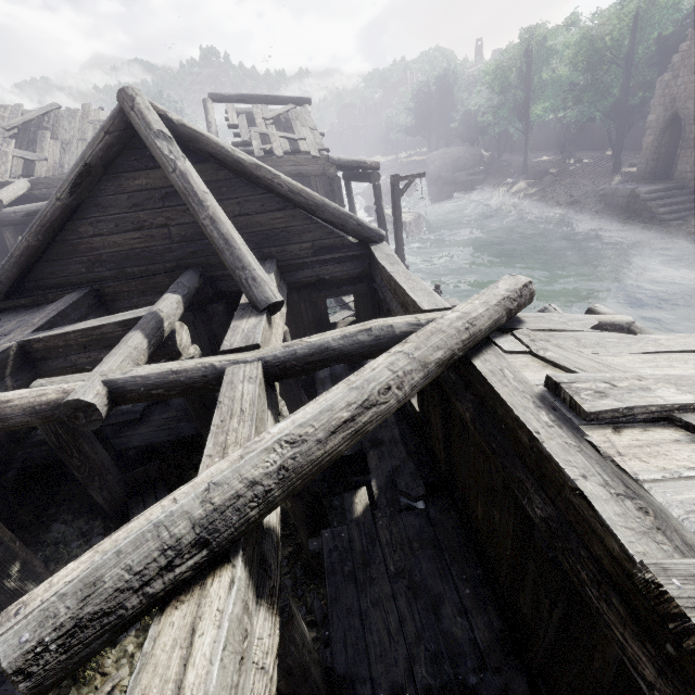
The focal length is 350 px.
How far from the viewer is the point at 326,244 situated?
7.79 meters

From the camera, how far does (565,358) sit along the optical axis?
10.6 feet

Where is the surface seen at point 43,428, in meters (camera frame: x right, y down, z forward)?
(-5.15, 1.37, 5.89)

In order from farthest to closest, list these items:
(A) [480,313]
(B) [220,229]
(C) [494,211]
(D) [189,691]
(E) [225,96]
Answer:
(C) [494,211], (E) [225,96], (B) [220,229], (A) [480,313], (D) [189,691]

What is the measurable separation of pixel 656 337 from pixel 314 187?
14.5 meters

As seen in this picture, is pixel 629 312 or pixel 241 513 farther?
pixel 629 312

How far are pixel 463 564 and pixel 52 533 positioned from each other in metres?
7.83

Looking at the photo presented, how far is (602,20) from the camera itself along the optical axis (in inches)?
998

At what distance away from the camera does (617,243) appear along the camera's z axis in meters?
20.3

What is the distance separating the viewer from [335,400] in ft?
8.22

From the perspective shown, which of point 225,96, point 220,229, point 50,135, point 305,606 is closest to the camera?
point 220,229

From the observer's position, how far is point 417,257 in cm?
2466

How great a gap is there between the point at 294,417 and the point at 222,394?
4.39ft

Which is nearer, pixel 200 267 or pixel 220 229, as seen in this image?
pixel 220 229

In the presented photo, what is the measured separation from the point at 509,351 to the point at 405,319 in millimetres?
1193

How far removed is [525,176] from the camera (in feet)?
115

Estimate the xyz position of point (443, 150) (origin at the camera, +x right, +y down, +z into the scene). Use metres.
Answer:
(12.35, -25.33, 44.66)

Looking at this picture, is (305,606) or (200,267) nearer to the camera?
(305,606)

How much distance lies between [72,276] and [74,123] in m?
12.5

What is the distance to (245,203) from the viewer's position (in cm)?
722

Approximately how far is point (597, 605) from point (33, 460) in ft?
31.9

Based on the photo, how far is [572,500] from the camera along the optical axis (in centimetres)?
223

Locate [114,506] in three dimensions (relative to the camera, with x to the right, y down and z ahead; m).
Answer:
(-4.77, 3.26, 7.11)
